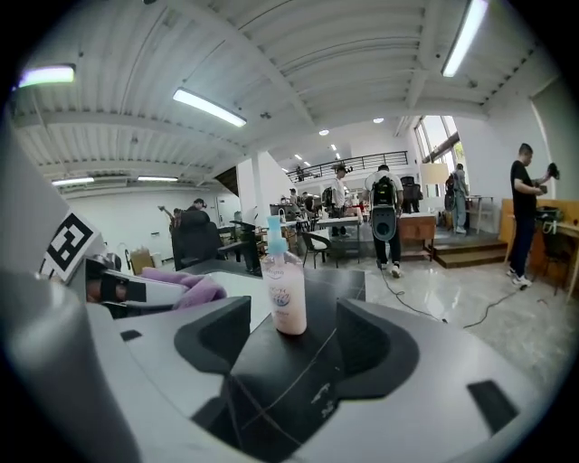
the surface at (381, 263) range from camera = 180 cm
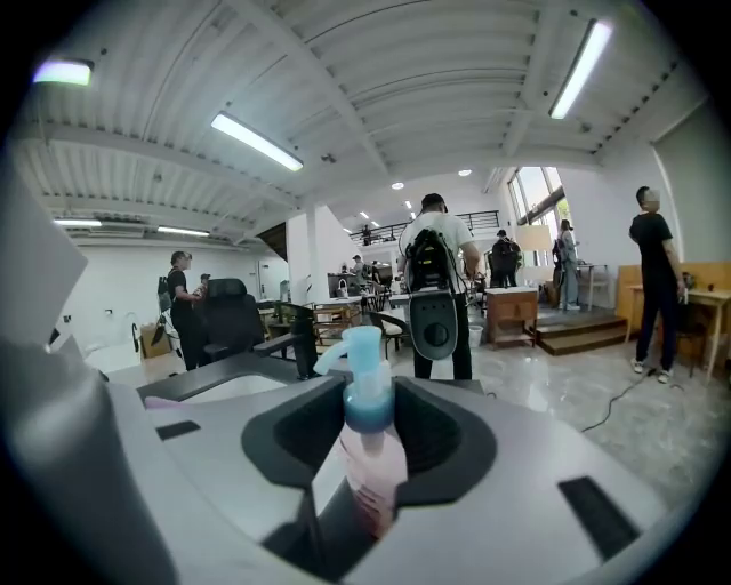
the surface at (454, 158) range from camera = 208 cm
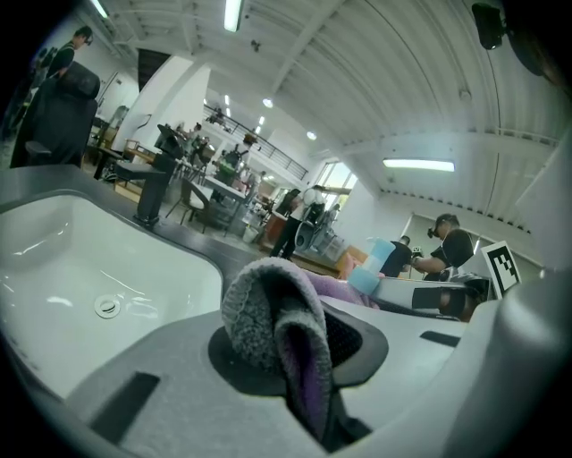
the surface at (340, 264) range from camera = 357 cm
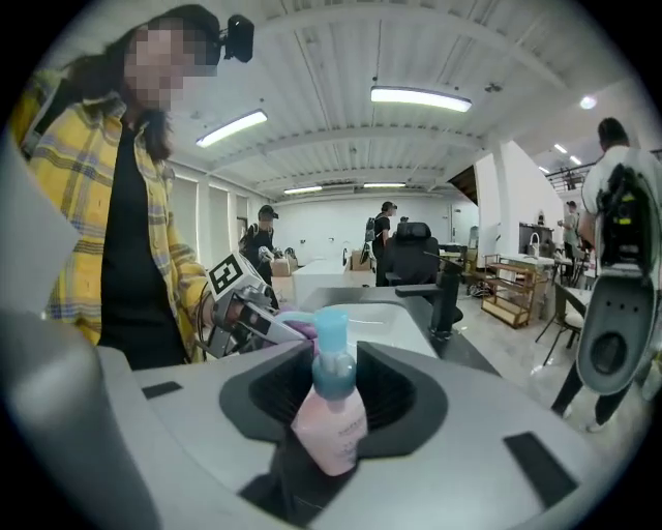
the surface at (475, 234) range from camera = 331 cm
